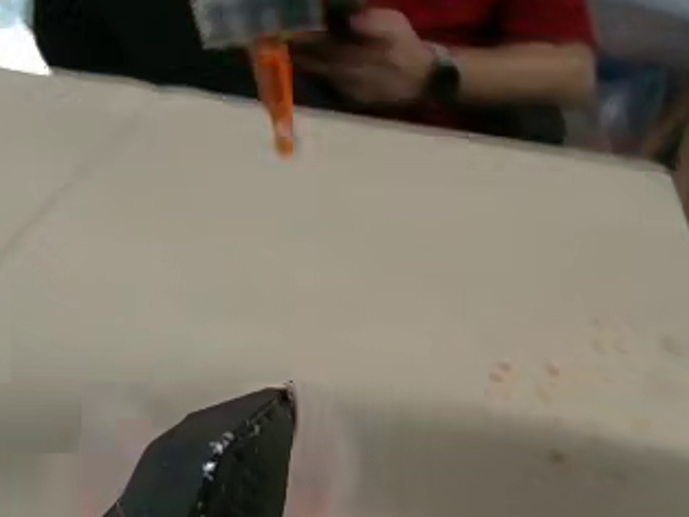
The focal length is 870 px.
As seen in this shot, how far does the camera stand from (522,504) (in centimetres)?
32.3

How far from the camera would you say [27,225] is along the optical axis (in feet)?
1.592

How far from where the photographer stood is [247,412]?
9.2 centimetres

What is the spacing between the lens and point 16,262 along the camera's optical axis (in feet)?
1.486

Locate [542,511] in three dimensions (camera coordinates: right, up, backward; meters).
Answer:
(0.076, -0.097, -0.321)

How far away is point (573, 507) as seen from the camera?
32.4cm

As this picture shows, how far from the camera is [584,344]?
1.399 ft

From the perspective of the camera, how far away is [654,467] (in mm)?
348

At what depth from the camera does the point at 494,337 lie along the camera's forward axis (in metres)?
0.424

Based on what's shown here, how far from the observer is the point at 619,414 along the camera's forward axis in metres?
0.379
